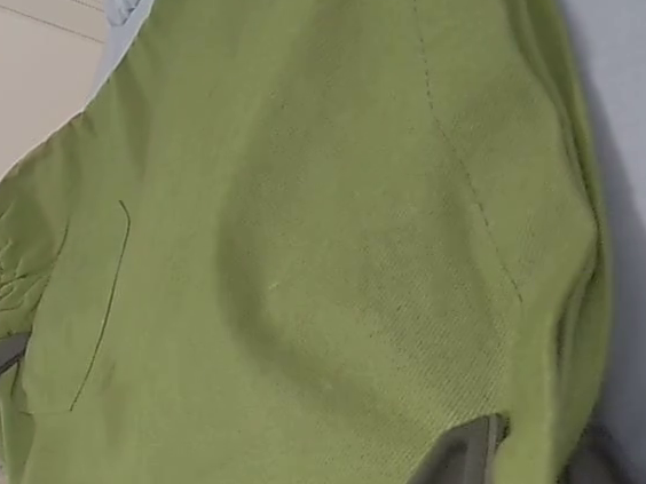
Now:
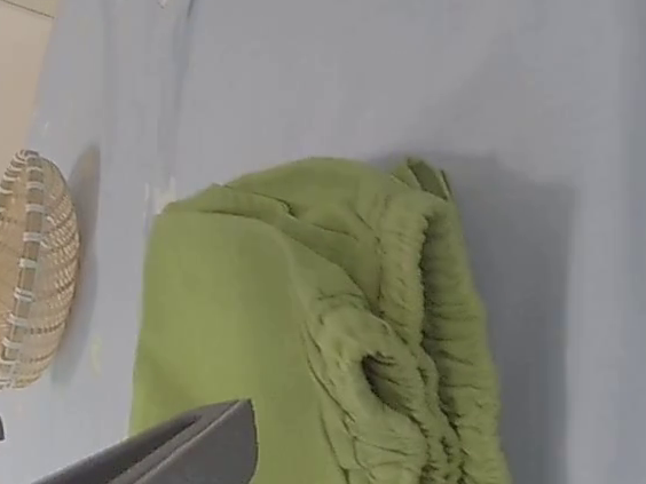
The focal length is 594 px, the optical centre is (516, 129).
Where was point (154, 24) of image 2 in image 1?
hidden
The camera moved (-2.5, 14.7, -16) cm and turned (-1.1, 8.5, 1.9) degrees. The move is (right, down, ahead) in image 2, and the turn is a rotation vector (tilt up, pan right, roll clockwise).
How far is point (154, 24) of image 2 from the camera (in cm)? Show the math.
Match in image 1: hidden, so can't triangulate
Estimated depth ≈ 54.7 cm
